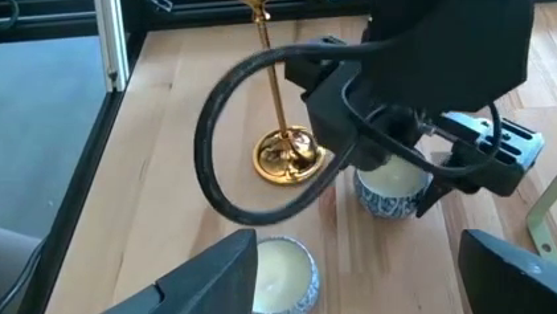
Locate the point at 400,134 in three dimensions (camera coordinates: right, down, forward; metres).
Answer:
(0.066, -0.012, 0.225)

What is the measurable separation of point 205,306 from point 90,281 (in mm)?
321

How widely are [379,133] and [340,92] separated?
34 mm

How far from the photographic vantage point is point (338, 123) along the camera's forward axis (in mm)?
226

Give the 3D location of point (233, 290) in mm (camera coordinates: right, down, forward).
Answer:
(-9, 26, 85)

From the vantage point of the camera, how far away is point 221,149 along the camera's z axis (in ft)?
1.381

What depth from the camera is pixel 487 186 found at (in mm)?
242

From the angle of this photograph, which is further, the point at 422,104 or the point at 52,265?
the point at 52,265

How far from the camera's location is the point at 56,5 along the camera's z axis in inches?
23.33

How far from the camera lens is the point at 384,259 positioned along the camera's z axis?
323 millimetres

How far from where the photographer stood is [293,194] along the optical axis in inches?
14.72

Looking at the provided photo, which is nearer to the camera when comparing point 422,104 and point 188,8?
point 422,104

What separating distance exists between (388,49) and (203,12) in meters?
0.419

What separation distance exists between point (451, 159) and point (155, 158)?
27.9 centimetres

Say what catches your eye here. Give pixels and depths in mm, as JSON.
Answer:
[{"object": "tall shiny gold candlestick holder", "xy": [287, 160], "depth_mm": 387}]

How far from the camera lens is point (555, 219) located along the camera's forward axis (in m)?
0.317

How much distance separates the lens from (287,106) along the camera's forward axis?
442mm

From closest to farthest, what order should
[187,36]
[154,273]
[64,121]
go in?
1. [154,273]
2. [64,121]
3. [187,36]
